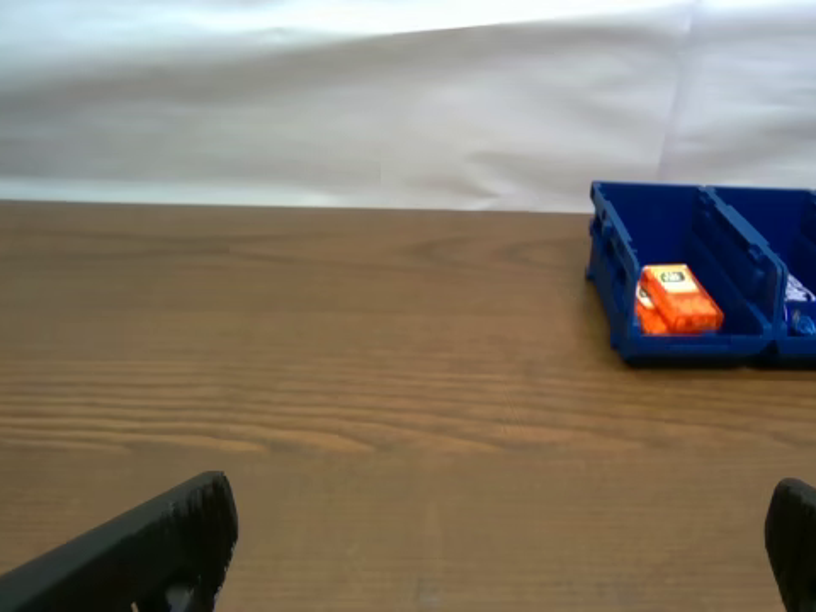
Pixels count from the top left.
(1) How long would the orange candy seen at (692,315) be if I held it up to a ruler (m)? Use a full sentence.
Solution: Based on the photo, the length of the orange candy seen at (692,315) is estimated at 0.060 m.
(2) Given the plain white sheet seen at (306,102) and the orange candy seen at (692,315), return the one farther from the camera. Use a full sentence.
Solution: When the plain white sheet seen at (306,102) and the orange candy seen at (692,315) are compared by camera distance, the farther is the plain white sheet.
